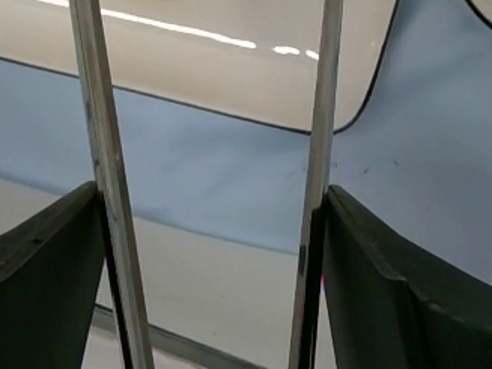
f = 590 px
the plate at pixel [226, 44] depth from viewpoint: 11.5 inches.
